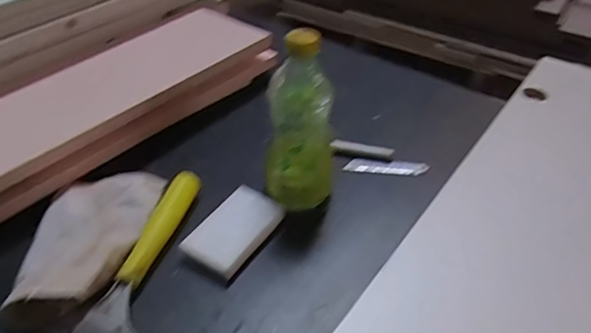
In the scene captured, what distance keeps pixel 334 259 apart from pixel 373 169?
0.481 ft

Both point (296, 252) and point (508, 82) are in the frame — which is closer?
point (296, 252)

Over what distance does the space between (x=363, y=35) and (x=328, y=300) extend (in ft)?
7.45

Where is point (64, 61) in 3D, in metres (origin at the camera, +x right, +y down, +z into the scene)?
(-0.316, -0.144, 0.668)

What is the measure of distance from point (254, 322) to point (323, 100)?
21.4 cm

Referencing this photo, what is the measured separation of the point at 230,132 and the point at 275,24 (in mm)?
2219

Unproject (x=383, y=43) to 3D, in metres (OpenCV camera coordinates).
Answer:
(0.446, -0.618, 2.459)

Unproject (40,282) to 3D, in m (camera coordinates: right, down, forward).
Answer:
(-0.219, 0.100, 0.419)

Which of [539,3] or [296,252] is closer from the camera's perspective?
[296,252]

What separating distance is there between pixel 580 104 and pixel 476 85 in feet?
5.80

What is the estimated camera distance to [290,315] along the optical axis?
1.473 feet

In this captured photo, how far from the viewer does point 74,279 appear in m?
0.42

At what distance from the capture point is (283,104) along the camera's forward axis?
17.99 inches

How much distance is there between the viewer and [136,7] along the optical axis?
0.71 m

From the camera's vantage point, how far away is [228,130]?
2.059ft

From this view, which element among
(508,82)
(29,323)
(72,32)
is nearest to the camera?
(29,323)

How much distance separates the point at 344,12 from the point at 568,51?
3.531ft

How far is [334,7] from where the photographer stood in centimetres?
259.2

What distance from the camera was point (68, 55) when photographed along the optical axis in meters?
0.66

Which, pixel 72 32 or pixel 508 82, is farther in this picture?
pixel 508 82

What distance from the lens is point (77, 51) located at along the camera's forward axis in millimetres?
670

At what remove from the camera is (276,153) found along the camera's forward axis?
49.2 centimetres

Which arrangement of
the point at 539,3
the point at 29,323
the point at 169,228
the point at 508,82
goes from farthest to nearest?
the point at 508,82, the point at 539,3, the point at 169,228, the point at 29,323
